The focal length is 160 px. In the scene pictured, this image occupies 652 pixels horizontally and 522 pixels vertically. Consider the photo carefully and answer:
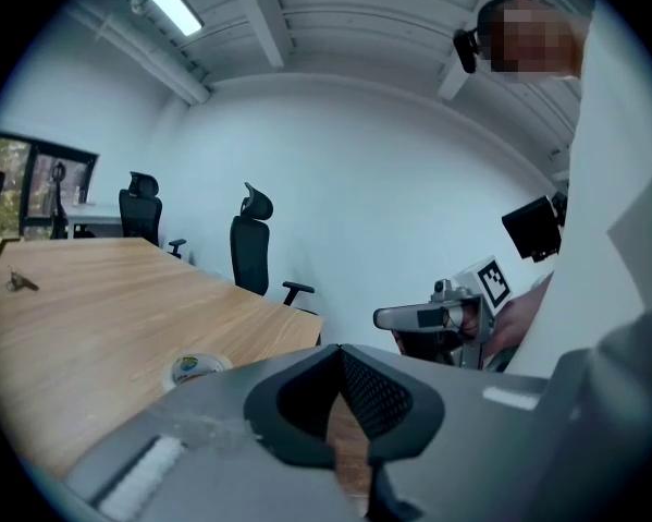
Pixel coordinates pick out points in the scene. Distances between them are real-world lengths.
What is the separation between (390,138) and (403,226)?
31.29 inches

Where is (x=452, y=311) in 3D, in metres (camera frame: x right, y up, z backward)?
(0.150, -0.060, -0.161)

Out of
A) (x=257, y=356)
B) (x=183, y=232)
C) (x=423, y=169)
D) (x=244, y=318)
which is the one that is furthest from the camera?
(x=183, y=232)

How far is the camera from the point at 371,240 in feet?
4.287

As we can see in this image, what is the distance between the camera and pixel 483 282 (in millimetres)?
153

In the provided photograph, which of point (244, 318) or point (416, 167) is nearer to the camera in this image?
point (244, 318)

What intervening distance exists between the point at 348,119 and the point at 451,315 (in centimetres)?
172.0

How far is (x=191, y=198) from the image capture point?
1.501 metres

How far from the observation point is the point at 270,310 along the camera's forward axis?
21.66 inches

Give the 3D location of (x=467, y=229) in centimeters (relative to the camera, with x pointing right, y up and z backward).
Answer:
(125.4, 28.2, -116.5)

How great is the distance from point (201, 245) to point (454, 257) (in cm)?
247.5

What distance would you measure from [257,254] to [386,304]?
1.098 m

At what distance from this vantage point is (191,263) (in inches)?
62.11

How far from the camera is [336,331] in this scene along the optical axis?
4.703 feet

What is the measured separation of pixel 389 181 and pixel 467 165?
0.829m

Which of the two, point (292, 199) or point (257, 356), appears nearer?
point (257, 356)

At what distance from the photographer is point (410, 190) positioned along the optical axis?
121.4 centimetres

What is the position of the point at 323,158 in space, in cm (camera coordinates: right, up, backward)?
(-2.4, 88.9, -128.8)

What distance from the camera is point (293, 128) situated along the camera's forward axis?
1.293 m

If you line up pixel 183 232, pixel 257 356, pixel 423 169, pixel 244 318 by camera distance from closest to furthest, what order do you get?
1. pixel 257 356
2. pixel 244 318
3. pixel 423 169
4. pixel 183 232

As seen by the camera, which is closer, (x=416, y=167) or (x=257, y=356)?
(x=257, y=356)

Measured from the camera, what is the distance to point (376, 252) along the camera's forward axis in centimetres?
131.1

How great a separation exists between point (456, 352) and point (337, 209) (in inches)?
50.44
